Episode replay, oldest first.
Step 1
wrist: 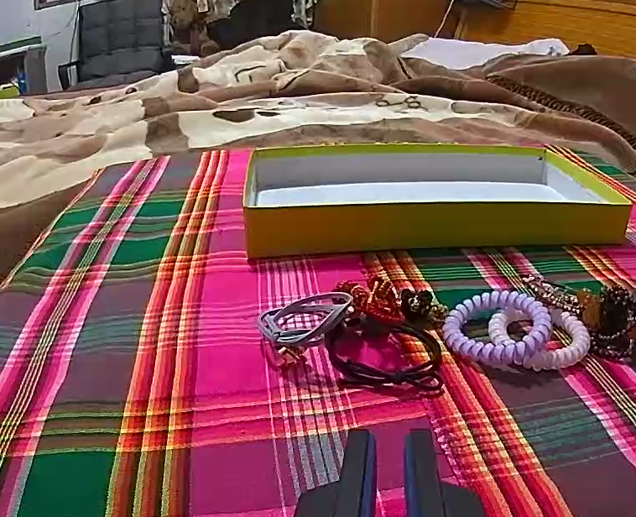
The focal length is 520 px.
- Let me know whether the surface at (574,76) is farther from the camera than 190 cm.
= no
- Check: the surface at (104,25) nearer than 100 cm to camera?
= no
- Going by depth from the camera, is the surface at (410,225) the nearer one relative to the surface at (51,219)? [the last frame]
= yes
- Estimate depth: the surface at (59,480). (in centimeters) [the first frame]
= 16.6
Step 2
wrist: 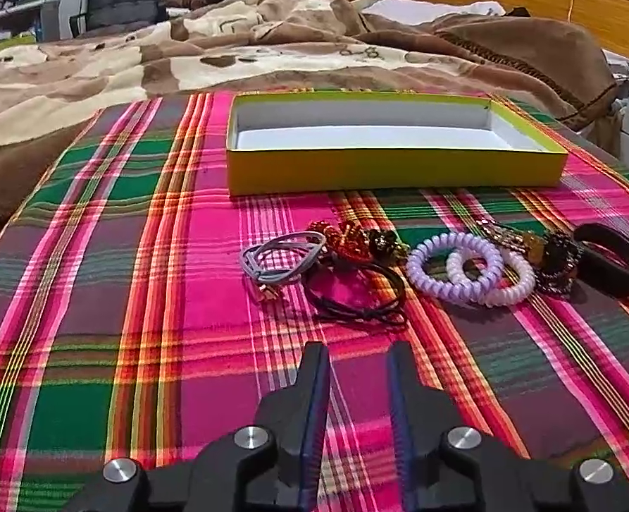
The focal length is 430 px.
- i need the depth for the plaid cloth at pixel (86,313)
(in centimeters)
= 20.1
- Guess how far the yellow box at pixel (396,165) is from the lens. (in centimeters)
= 30.6
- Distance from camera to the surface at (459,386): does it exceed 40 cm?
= no
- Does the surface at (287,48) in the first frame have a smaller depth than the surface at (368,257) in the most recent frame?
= no
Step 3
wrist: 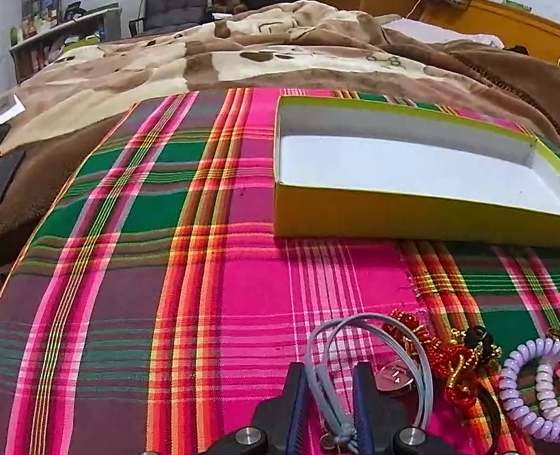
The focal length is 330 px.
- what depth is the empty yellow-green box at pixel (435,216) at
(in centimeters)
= 17.3
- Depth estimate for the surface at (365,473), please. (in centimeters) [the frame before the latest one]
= 14.1
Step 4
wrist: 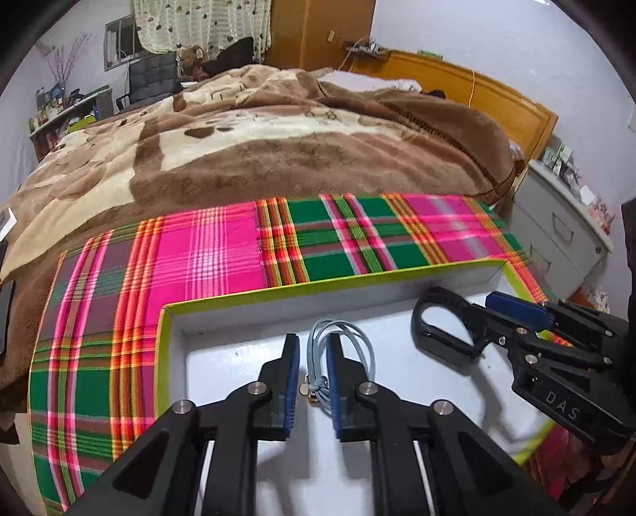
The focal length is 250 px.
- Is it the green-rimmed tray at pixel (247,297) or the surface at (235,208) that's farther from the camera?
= surface at (235,208)
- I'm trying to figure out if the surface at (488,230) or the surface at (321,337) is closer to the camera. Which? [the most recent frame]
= surface at (321,337)
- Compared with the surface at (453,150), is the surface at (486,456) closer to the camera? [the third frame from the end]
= yes
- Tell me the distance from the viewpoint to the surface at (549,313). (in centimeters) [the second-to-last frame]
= 14.3
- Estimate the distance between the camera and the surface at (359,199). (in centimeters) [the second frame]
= 30.2
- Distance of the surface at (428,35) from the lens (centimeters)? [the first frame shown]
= 212.9
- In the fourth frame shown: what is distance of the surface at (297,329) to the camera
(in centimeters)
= 15.4
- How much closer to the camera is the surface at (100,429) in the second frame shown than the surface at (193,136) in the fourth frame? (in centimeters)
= 30.9
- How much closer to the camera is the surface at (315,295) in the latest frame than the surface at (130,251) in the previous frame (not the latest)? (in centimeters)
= 3.0
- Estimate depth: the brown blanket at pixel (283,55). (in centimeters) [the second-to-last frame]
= 72.7
